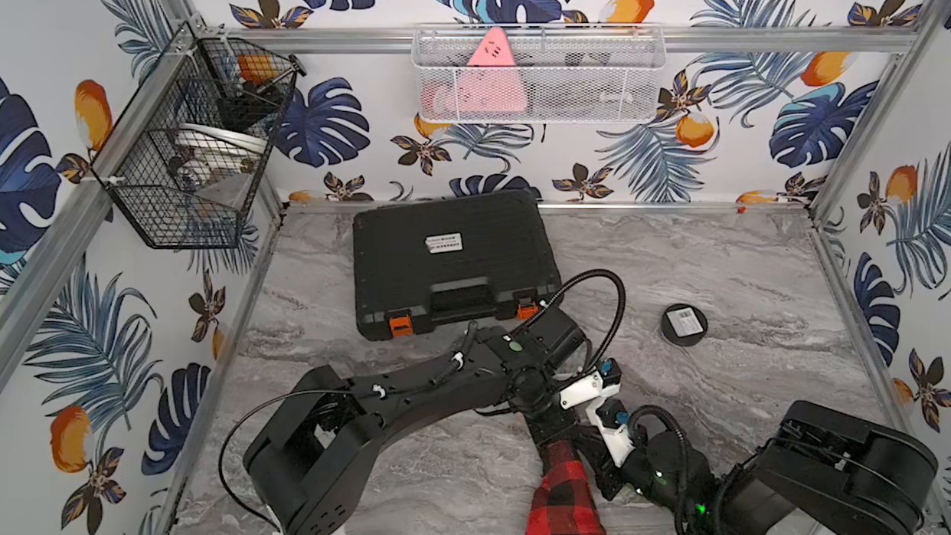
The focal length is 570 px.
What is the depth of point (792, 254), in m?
1.170
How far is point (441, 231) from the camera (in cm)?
108.7
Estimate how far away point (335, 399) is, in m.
0.509
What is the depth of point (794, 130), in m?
1.126
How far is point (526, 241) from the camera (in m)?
1.090
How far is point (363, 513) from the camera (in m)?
0.847
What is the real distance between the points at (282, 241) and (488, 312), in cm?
48.7
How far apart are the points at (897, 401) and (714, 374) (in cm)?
33.8
